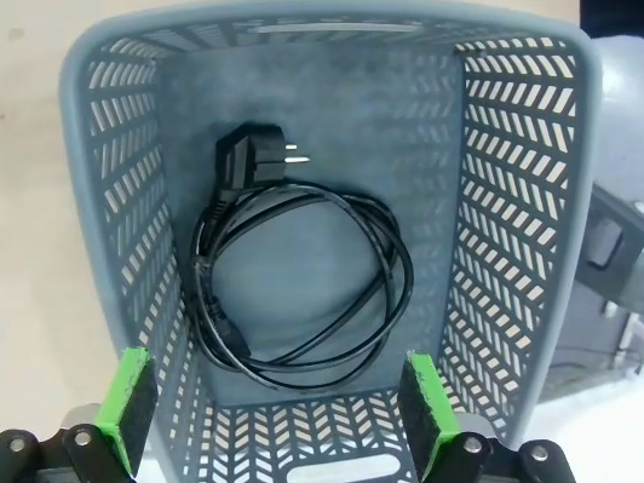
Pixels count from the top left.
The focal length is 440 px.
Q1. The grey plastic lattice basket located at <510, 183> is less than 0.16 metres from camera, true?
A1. Nope

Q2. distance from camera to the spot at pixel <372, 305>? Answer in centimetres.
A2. 33.2 centimetres

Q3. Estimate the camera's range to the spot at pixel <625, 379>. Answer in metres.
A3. 1.752 metres

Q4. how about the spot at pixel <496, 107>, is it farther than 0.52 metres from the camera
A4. Nope

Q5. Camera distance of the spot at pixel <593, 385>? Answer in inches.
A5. 69.3 inches

